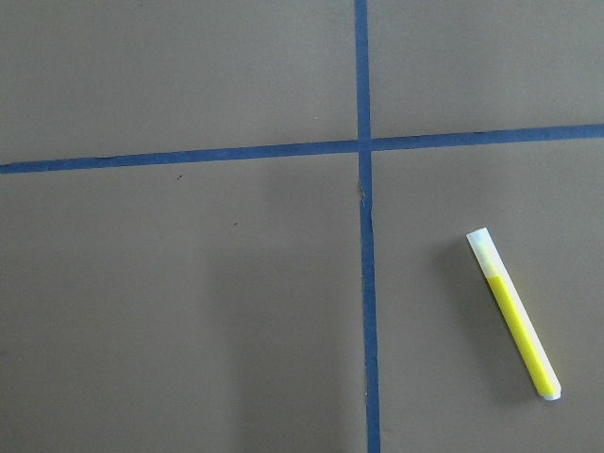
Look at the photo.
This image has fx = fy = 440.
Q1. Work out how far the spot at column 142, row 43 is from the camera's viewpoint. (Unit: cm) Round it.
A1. The depth is 39 centimetres.

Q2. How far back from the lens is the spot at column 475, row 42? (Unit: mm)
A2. The spot at column 475, row 42 sits about 344 millimetres away.

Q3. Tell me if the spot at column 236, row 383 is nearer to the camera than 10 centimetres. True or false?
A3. false

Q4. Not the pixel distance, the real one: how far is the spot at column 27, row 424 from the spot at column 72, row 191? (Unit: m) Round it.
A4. About 0.21 metres, straight-line.

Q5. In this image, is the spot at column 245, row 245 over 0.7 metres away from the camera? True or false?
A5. false

